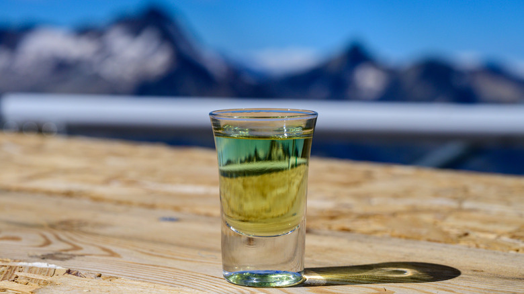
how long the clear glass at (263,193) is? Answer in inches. 2.9 inches.
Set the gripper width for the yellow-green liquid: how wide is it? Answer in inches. 1.6 inches.
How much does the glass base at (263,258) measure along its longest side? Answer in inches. 1.3 inches.
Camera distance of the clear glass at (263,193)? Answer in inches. 12.1 inches.
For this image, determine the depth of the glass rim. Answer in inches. 12.7 inches.
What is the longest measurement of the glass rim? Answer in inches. 1.8 inches.
